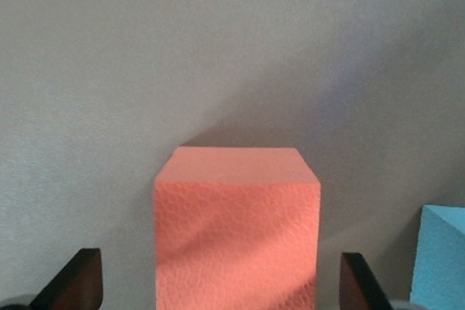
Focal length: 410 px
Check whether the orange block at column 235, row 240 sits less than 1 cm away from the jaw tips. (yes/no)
no
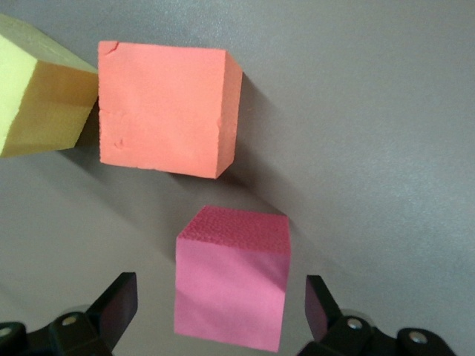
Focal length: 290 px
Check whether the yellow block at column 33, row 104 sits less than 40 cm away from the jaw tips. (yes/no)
yes
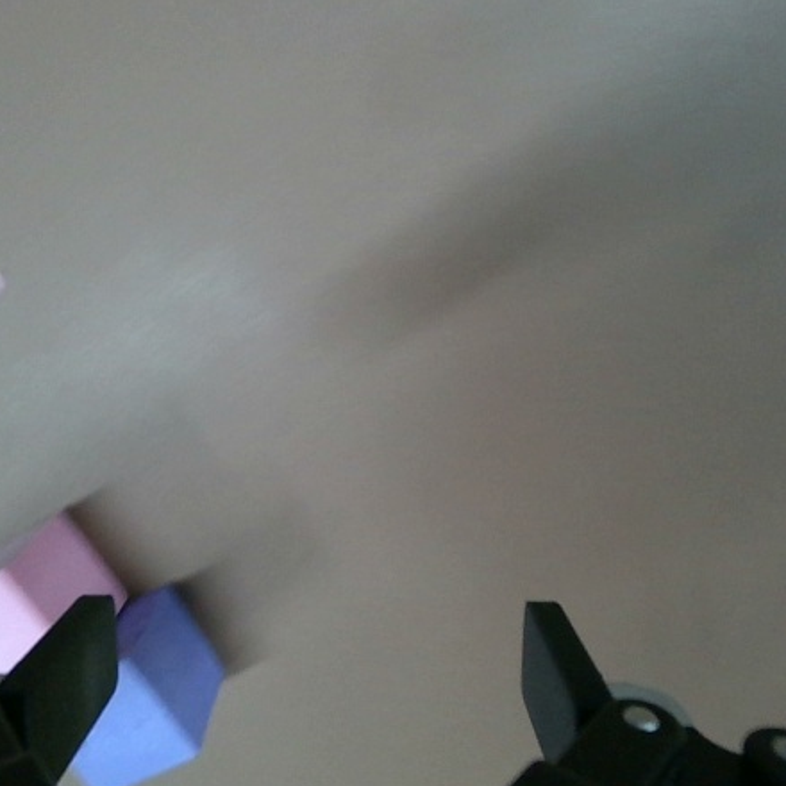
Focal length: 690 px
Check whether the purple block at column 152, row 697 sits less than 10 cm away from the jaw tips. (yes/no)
no
